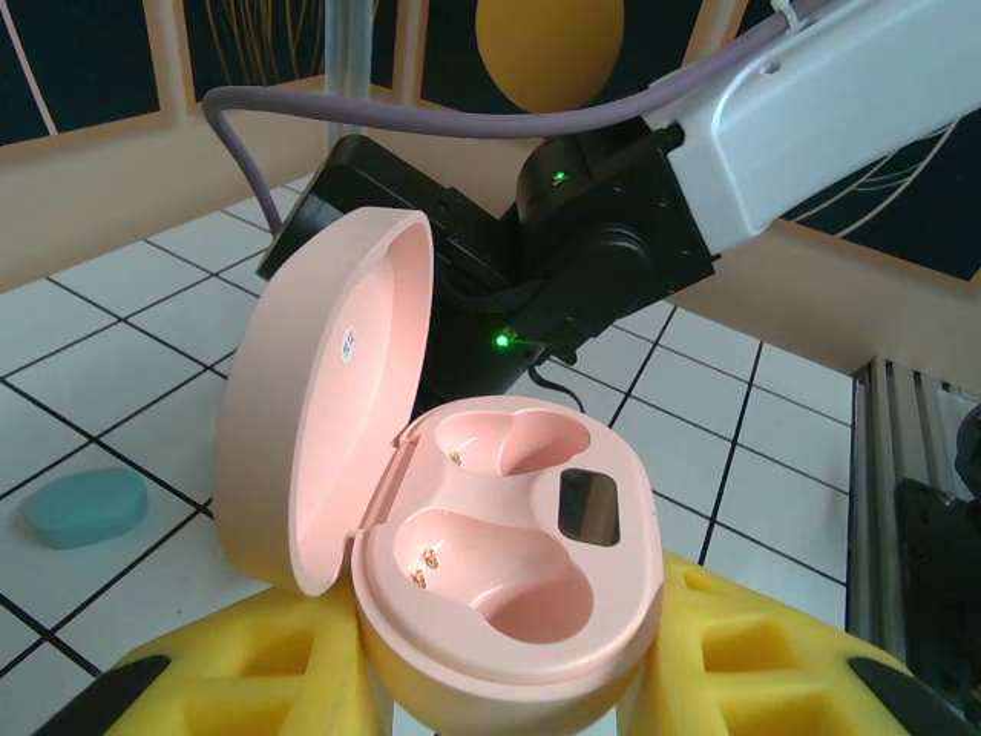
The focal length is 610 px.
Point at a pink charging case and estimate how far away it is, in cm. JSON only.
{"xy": [492, 525], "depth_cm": 8.3}
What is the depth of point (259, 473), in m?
0.066
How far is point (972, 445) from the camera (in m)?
0.391
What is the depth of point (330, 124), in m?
0.819
